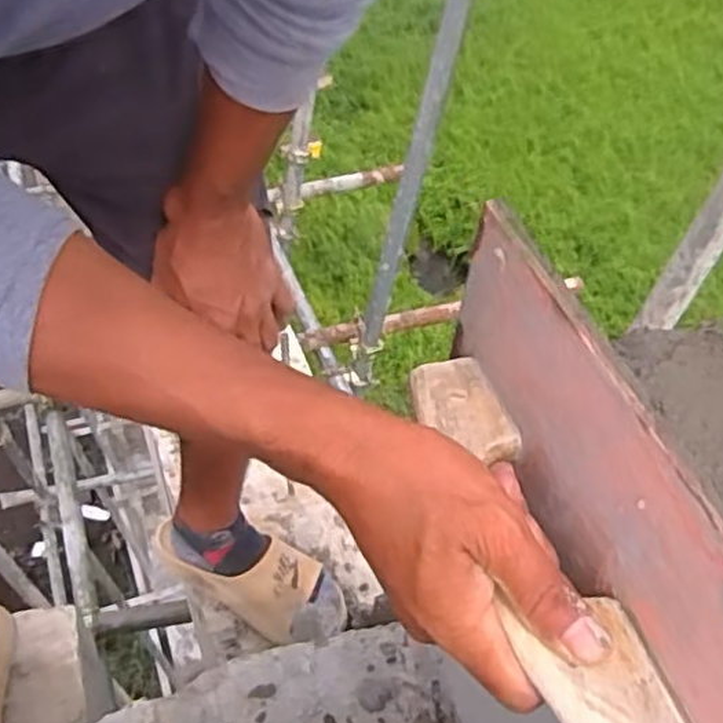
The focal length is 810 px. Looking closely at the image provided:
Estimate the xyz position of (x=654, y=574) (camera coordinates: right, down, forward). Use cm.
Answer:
(10.7, 8.1, 30.7)

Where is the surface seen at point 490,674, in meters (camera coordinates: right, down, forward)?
(0.050, 0.124, 0.316)

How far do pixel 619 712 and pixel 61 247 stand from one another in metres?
0.284

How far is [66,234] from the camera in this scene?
1.101ft

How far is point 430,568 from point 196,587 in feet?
2.462

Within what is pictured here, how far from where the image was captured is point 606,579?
1.110 ft

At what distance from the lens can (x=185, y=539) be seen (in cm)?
98.3

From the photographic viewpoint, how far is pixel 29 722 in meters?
0.892

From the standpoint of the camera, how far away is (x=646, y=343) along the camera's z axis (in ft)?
1.191

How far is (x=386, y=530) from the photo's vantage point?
0.320m

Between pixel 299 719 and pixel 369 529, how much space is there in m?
0.351

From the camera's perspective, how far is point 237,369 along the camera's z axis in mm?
331

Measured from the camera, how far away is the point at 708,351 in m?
0.356

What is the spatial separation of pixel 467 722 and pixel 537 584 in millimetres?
316

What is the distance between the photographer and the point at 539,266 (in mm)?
357

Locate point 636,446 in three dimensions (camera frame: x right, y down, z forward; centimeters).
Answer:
(9.9, 3.3, 30.7)

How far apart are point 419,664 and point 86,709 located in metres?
0.487

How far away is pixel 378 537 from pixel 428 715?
0.356 metres
